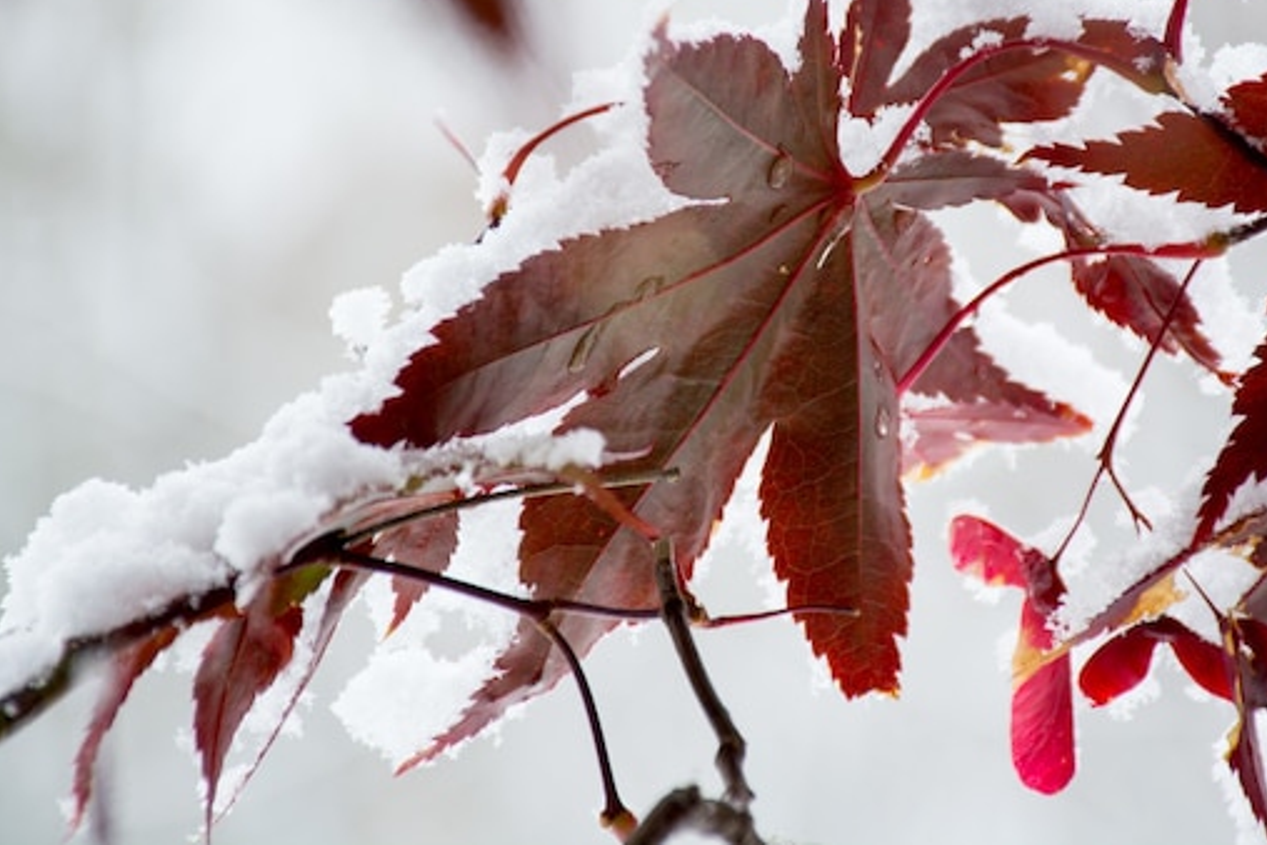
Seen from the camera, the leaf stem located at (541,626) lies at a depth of 175 mm.
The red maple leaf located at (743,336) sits 194 mm from the camera.
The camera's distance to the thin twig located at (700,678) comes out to 153 mm.
